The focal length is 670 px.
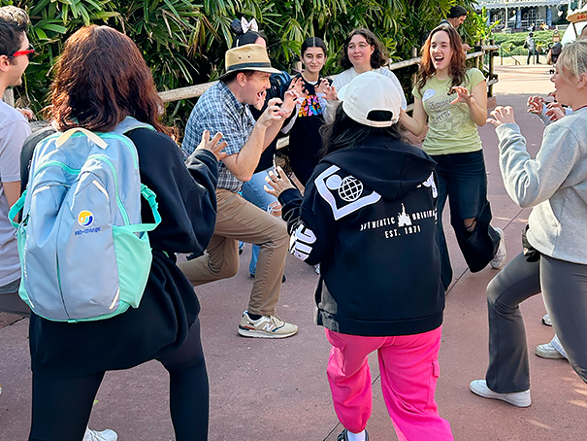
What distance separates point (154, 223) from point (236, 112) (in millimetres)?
2004

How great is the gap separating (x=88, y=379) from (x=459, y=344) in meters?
2.54

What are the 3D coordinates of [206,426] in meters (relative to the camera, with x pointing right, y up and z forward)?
(-0.34, -0.80, 2.62)

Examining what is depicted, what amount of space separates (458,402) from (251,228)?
1.58 metres

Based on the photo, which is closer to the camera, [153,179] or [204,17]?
[153,179]

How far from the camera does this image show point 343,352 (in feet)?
8.76

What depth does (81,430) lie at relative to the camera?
2364 mm

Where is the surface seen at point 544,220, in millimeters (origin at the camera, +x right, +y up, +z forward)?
(1116, 2, 2918)

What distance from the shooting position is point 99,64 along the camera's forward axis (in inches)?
87.1

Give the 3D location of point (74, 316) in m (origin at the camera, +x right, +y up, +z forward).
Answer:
(-0.67, -0.29, 2.08)

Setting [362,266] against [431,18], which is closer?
[362,266]

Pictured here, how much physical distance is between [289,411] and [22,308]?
1398mm

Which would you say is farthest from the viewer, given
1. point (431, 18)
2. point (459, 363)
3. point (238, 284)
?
point (431, 18)

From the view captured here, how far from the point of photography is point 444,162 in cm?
476

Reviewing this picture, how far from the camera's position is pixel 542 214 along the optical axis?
2.95 m

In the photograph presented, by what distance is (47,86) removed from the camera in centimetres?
532

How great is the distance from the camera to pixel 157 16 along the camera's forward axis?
5.74 m

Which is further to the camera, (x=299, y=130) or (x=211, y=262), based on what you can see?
(x=299, y=130)

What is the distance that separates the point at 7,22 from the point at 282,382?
7.45 feet

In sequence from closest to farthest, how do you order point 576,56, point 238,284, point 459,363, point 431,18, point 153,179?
point 153,179 < point 576,56 < point 459,363 < point 238,284 < point 431,18

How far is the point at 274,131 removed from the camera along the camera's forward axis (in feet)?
13.4

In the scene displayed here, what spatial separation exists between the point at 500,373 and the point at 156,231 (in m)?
1.99

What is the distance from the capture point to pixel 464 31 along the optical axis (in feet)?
40.9
